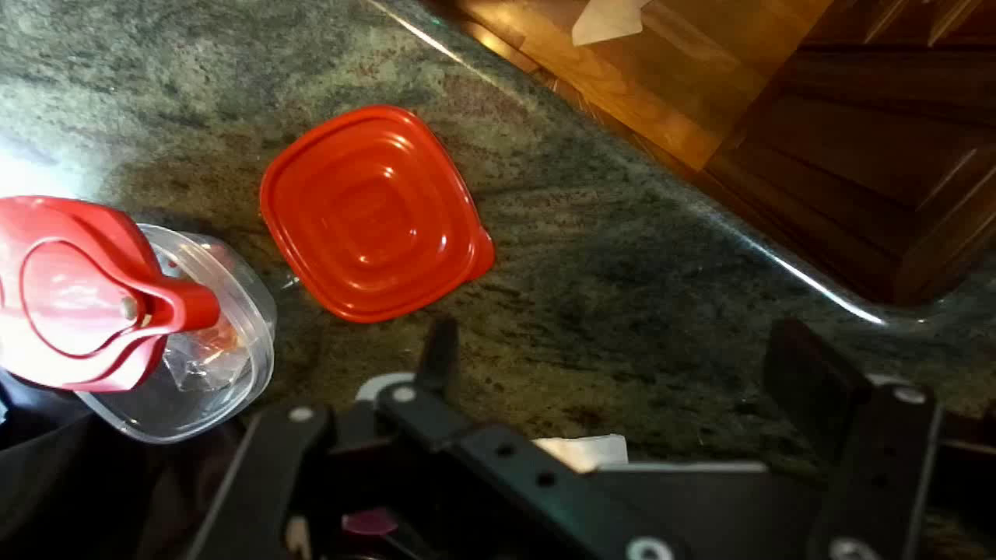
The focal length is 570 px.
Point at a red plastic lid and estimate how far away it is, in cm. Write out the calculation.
Position in the image: (373, 217)
Edges: (321, 125), (424, 307)
Apparent span = sqrt((424 - 321)**2 + (307 - 125)**2) = 209 px
Real span ~ 15.9 cm
Depth = focal length * real span / apparent span = 570 * 15.9 / 209 = 43.4 cm
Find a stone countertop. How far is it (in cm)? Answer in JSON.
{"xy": [615, 257], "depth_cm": 44.5}
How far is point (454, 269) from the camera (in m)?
0.45
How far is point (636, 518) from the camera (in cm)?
7.4
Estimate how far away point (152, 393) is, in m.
0.46
